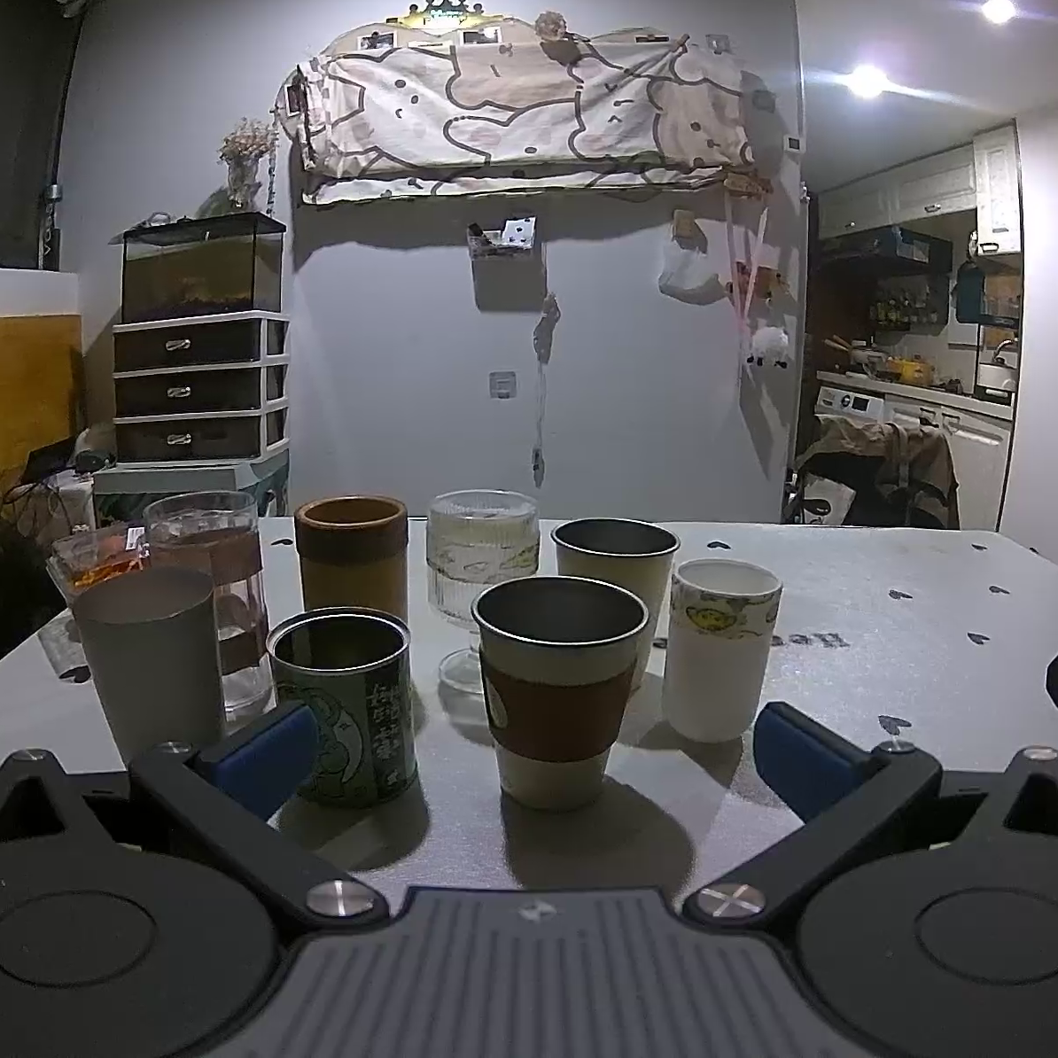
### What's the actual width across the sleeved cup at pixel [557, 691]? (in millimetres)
Something like 71 millimetres.

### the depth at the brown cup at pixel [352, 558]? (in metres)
0.392 metres, roughly.

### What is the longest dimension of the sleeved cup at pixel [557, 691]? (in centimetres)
I make the sleeved cup at pixel [557, 691] about 12.2 centimetres.

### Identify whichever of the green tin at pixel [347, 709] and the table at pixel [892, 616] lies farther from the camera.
The table is further.

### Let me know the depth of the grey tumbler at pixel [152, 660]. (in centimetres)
Looks like 26.7 centimetres.

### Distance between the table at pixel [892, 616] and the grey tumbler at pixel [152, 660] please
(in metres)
0.607 metres

